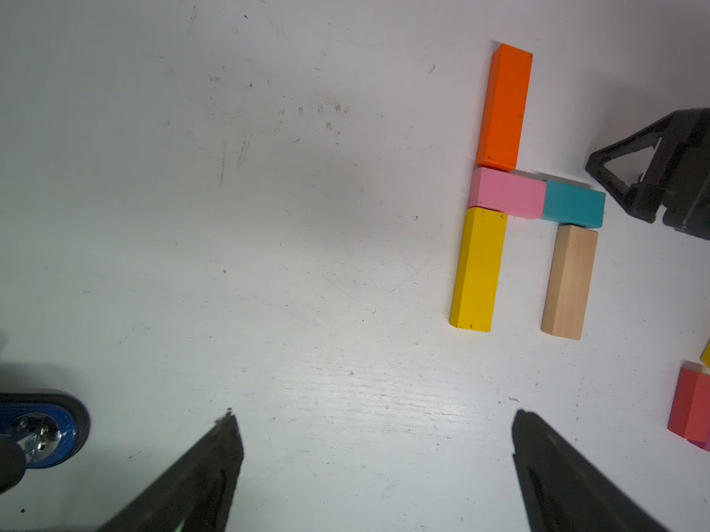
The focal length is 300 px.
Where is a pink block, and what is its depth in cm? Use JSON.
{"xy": [509, 193], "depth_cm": 23.6}
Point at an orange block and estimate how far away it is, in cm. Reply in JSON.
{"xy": [512, 61], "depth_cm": 23.6}
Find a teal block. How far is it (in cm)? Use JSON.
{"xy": [573, 205], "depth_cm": 24.9}
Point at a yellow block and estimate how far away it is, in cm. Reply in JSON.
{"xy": [485, 229], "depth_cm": 23.4}
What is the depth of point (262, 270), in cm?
21.6
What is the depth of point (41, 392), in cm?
19.2
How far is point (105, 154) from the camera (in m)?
0.195
